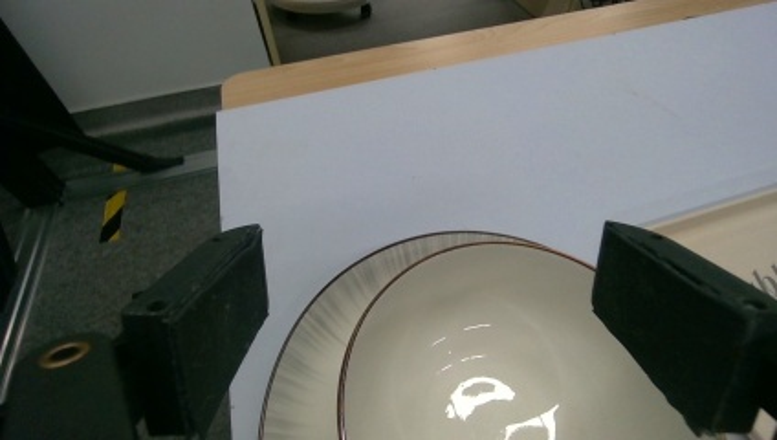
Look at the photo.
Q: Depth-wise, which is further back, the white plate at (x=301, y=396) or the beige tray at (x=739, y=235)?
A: the beige tray
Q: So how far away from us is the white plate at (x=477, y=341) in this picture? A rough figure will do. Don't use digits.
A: twenty centimetres
